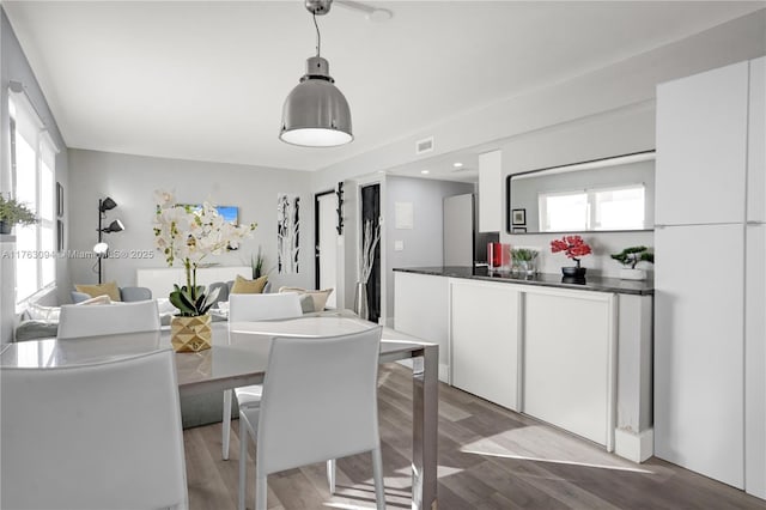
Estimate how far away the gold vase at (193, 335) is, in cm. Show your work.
Opposite edges: (170, 333), (212, 333)
Actual size ~ 15.9 cm
Size in the image = 212 - 170 = 42 px
Focal length ~ 440 px
Depth = focal length * actual size / size in the image = 440 * 15.9 / 42 = 166.6 cm
